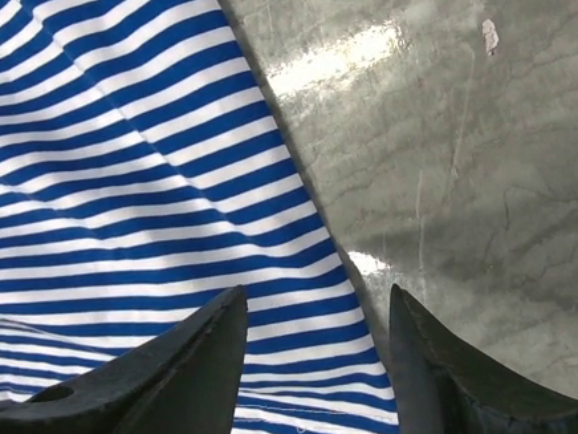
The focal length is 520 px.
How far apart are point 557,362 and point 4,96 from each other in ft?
0.725

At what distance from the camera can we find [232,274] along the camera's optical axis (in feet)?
0.621

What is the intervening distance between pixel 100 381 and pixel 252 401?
0.129 metres

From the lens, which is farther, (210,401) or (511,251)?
(511,251)

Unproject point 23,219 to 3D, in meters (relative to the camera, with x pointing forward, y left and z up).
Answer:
(0.235, 0.115, -0.001)

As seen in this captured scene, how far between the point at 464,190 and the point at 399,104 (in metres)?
0.031

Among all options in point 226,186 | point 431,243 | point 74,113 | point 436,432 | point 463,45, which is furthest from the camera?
point 74,113

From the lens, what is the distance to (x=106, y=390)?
79 mm

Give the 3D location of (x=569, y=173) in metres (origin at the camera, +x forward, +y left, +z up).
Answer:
(0.131, -0.074, 0.012)

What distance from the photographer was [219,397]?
0.382ft

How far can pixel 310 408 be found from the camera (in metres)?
0.192

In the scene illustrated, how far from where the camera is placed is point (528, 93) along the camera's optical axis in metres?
0.130

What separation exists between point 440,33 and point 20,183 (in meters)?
0.174

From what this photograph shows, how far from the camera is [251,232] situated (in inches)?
6.99

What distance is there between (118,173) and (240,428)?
112mm

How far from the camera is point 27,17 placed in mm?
192

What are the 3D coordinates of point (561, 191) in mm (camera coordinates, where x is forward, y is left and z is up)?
(133, -73, 7)

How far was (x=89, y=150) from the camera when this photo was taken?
0.202m

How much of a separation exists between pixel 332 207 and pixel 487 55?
2.52 inches

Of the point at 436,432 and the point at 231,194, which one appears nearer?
the point at 436,432

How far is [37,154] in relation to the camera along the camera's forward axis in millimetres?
212

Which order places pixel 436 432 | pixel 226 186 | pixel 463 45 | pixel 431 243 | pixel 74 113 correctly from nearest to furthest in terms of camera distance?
1. pixel 436 432
2. pixel 463 45
3. pixel 431 243
4. pixel 226 186
5. pixel 74 113

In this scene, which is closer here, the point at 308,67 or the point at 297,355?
the point at 308,67
